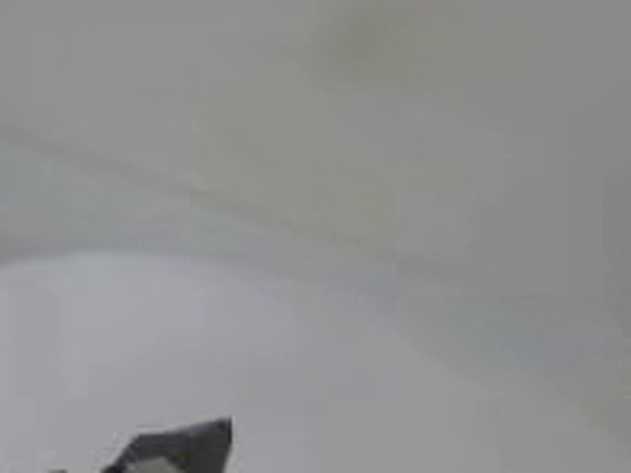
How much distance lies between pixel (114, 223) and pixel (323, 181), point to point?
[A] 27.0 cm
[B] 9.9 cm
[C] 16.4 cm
C
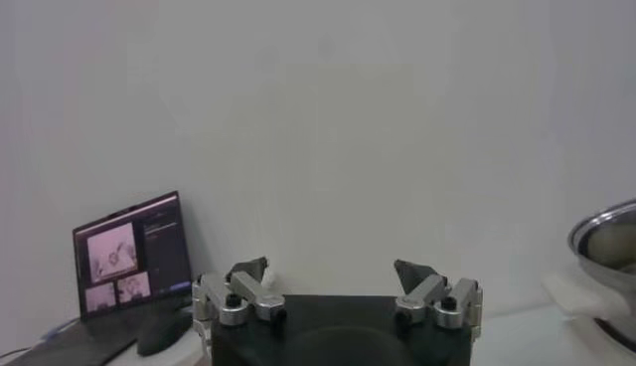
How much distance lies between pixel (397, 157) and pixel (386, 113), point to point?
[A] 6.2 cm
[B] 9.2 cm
B
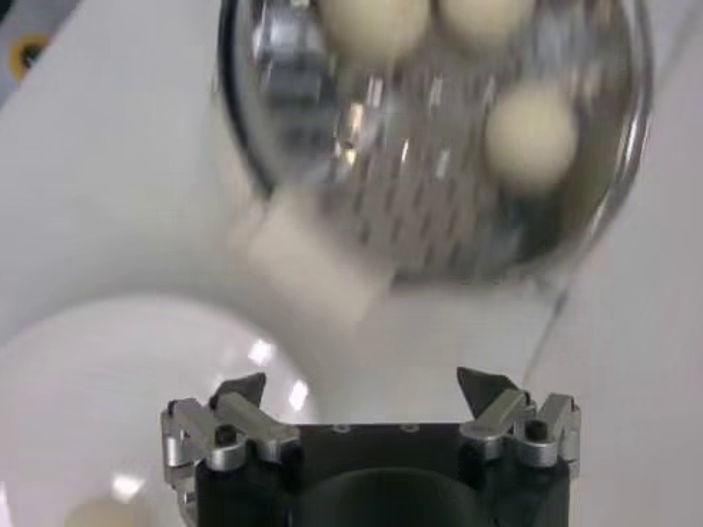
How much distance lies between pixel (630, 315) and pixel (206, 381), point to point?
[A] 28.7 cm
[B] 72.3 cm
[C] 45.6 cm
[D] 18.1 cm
C
